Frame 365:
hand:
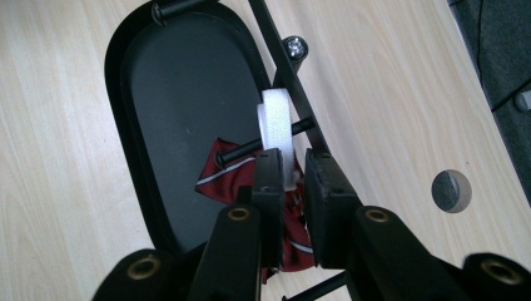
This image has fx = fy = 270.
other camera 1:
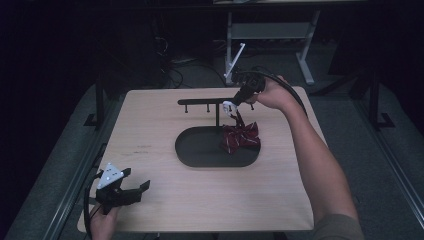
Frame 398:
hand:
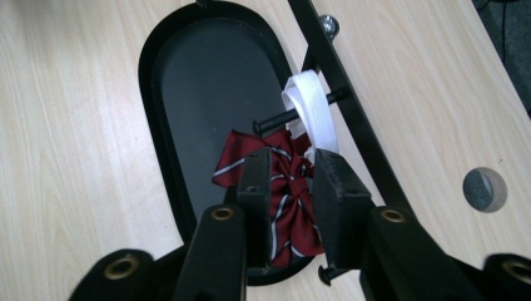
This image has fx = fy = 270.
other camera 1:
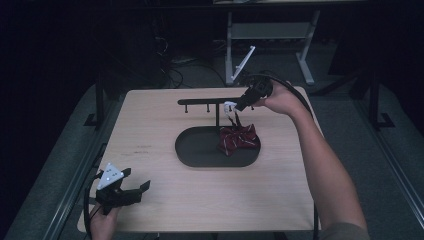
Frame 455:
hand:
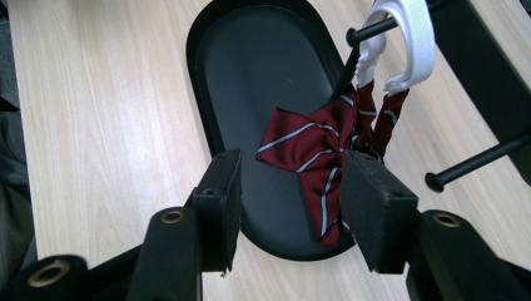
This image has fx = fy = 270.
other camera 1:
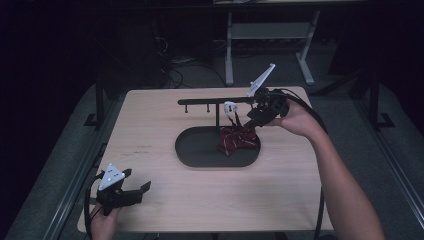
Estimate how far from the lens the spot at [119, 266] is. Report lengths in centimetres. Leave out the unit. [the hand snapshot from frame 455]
6.2
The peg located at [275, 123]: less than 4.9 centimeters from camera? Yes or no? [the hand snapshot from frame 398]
no
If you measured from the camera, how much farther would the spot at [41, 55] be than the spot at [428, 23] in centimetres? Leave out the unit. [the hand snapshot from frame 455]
21.7
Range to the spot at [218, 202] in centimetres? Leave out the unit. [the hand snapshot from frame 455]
7.0
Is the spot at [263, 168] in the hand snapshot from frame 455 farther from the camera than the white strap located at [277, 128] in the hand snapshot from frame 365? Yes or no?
yes
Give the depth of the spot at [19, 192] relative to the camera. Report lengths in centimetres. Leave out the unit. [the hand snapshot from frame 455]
37.7
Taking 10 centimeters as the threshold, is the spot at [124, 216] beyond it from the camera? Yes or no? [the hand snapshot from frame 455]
yes
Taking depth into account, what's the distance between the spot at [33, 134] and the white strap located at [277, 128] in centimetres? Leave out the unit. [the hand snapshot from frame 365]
30.5
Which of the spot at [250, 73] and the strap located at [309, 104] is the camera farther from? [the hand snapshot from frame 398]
spot at [250, 73]
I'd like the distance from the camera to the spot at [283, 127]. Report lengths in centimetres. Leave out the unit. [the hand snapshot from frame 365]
10.2
